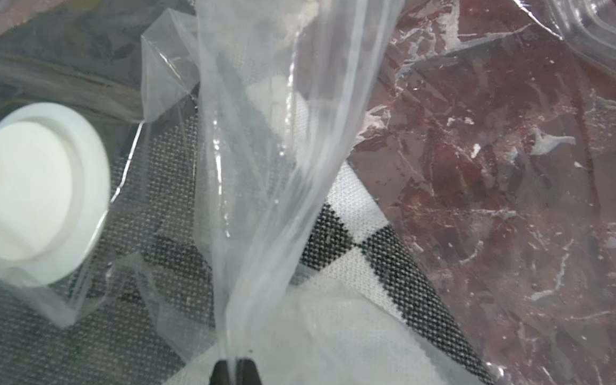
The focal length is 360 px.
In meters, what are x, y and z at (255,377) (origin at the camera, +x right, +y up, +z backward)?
(-0.013, -0.041, -0.086)

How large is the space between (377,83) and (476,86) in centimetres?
5.4

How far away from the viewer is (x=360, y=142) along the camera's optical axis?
0.187 m

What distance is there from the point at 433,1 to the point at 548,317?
16.0cm

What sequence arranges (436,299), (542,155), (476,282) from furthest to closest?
(542,155) > (476,282) > (436,299)

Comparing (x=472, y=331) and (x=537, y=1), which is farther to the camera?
(x=537, y=1)

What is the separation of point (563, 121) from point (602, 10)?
0.078 m

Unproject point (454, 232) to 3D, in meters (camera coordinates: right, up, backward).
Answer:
(0.066, -0.017, -0.188)

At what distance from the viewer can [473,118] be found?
205mm

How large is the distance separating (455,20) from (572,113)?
75 mm

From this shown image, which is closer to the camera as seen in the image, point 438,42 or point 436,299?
point 436,299

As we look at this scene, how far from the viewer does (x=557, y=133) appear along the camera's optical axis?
21.4 cm

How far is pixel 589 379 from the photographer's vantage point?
0.611 ft

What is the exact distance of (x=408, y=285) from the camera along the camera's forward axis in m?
0.159

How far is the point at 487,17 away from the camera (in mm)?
223

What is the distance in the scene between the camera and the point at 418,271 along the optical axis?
0.539 feet

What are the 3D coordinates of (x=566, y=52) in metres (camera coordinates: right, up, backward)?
(0.139, 0.074, -0.229)

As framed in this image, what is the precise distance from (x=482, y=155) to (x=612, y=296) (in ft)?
0.260

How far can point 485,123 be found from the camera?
20.6cm

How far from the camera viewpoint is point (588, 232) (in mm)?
204

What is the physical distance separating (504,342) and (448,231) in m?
0.048

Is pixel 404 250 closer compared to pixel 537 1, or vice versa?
pixel 404 250

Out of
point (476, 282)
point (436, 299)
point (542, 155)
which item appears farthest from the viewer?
point (542, 155)
